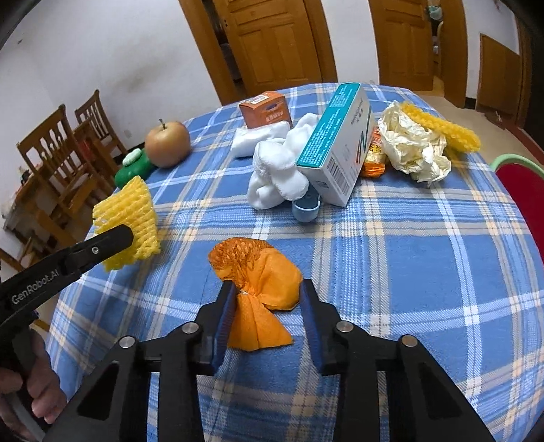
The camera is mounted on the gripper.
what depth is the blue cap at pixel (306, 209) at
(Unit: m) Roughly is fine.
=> About 0.13 m
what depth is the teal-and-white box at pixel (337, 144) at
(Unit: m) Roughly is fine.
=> About 0.13 m
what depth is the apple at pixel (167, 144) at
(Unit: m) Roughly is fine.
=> About 0.25 m
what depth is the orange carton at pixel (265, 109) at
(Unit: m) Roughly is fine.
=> About 0.23 m
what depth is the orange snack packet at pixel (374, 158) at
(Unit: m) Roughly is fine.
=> About 0.16 m
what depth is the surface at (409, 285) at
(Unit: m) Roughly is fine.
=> About 0.11 m
